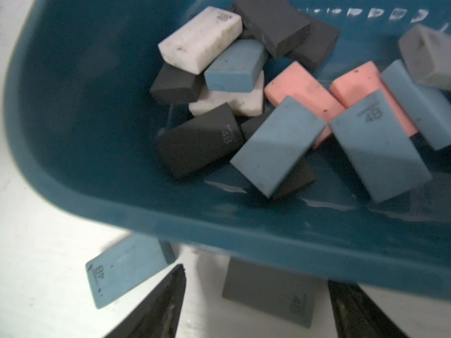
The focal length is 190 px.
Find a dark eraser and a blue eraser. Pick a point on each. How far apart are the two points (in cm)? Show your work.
Dark eraser: pixel (207, 139), depth ≈ 10.1 cm
Blue eraser: pixel (391, 169), depth ≈ 8.4 cm
Offset in the image plane ≈ 8.7 cm
Depth offset = 10.1 − 8.4 = 1.7 cm
Distance = √(offset in the image plane² + depth offset²) = √(8.7² + 1.7²) = 8.9 cm
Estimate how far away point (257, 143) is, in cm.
9.2
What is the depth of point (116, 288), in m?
0.10
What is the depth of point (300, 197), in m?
0.10
